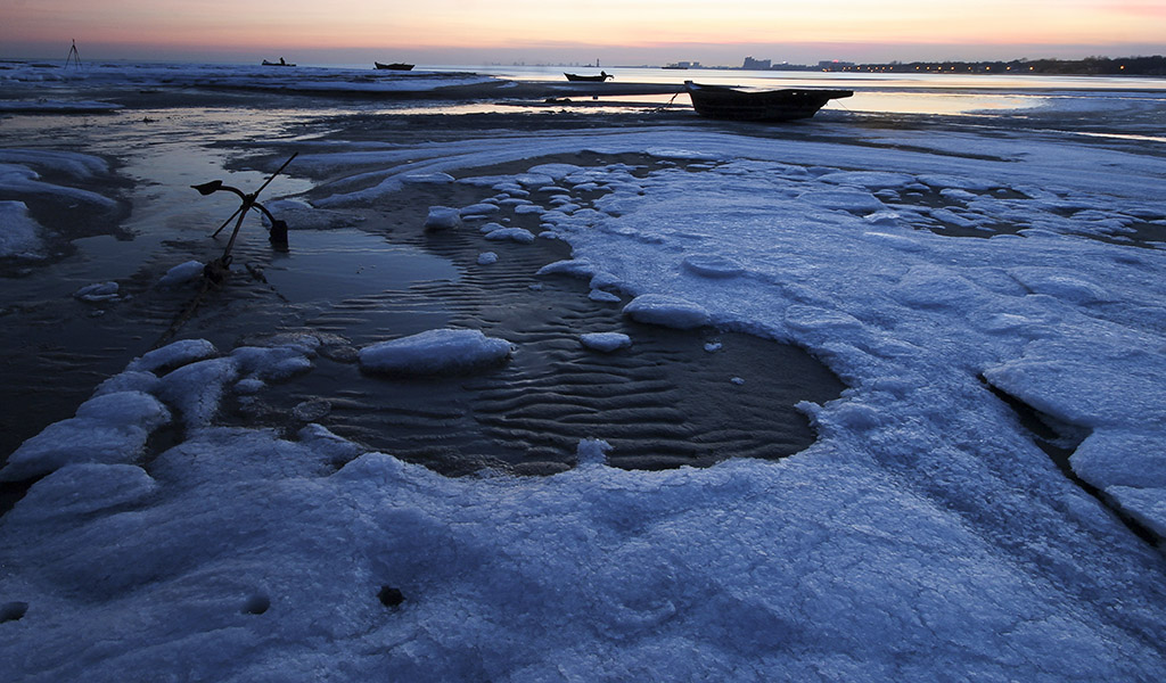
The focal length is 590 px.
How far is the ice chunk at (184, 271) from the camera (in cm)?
430.1
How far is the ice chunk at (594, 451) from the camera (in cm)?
259.8
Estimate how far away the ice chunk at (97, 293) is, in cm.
408.2
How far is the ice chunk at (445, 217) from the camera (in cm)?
596.5
